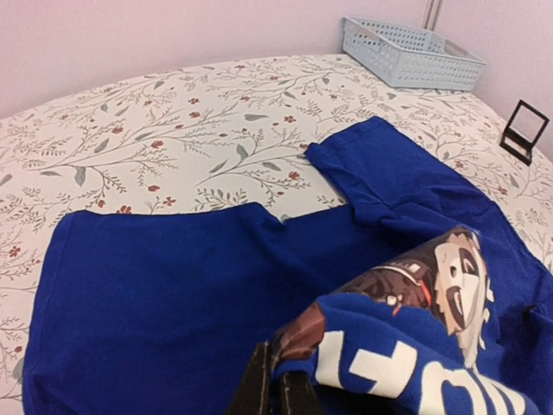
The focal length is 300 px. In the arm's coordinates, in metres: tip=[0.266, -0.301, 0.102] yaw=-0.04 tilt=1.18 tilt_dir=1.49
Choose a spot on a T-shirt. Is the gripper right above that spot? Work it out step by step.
T-shirt: pixel (156, 306)
Going straight down, the gripper lands at: (258, 384)
Error right in the image ≈ -0.077 m
Error up in the image ≈ 0.051 m
Image right, in the arm's axes = (cos(yaw), sin(yaw)) = (cos(-0.04), sin(-0.04)) = (0.999, -0.040)
Image up, in the arm's axes = (-sin(yaw), cos(yaw)) = (0.040, 0.999)
Move = error right × image right + error up × image up = -0.077 × (0.999, -0.040) + 0.051 × (0.040, 0.999) = (-0.075, 0.054) m
New position = tip + move = (0.266, -0.301) + (-0.075, 0.054) = (0.191, -0.247) m
Length of the move = √((-0.075)² + 0.054²) = 0.092 m
Lined up (within 0.02 m)? 0.092 ≥ 0.02, so no
